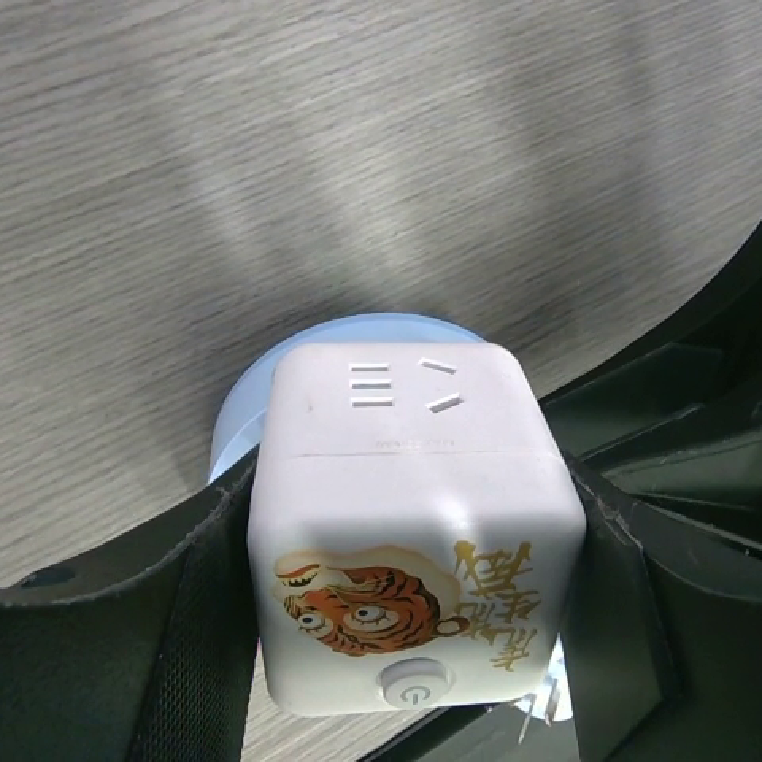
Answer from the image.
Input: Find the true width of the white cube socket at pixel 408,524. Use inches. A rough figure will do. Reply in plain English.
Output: My estimate is 2 inches.
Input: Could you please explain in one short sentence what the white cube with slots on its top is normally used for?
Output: It is normally used for plugging in electrical devices to give them power.
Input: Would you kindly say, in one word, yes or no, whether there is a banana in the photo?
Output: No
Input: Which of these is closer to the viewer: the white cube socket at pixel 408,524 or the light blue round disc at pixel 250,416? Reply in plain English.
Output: The white cube socket, I think.
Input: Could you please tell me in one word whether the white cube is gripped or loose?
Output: Gripped
